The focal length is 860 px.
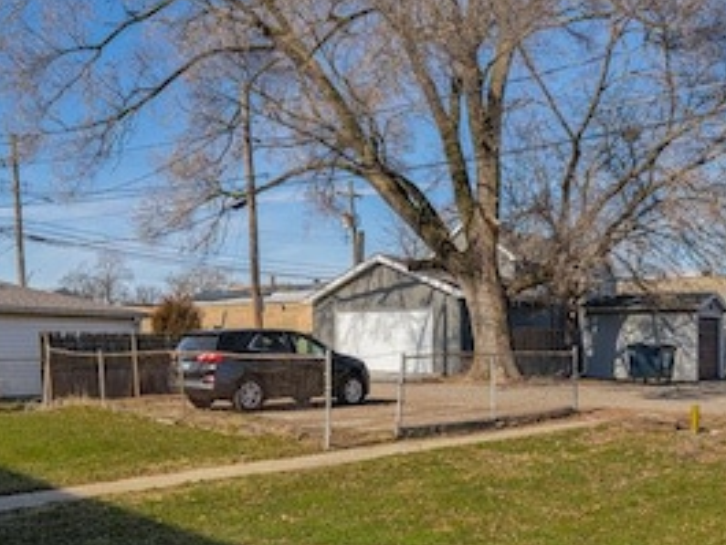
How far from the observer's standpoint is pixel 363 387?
17.5 meters

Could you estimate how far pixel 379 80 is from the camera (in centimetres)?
1972

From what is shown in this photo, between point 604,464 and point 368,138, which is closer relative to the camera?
point 604,464

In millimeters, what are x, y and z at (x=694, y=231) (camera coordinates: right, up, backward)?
(7419, 882, -20022)

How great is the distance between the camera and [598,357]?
31.8m

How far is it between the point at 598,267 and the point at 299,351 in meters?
9.52

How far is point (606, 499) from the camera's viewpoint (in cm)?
798

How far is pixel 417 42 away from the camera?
18.4 m

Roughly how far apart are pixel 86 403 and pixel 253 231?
37.0 ft

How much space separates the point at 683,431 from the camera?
13.1 meters

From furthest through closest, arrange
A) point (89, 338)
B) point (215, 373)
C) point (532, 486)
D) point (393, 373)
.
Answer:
point (393, 373)
point (89, 338)
point (215, 373)
point (532, 486)

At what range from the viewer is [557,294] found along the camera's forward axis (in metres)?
26.1

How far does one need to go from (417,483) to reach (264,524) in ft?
7.65

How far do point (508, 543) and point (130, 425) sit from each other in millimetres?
8824

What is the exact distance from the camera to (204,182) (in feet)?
66.0

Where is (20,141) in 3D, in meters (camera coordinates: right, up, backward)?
(-8.16, 3.10, -20.02)

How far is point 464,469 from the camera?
9.67 m

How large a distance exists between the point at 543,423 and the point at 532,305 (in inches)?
625

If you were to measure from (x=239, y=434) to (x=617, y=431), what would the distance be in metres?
5.74

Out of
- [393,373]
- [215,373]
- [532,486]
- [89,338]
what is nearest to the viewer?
[532,486]

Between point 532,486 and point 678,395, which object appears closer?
point 532,486

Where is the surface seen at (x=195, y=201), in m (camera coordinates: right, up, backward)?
(-4.01, 1.67, -20.26)

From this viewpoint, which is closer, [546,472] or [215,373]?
[546,472]
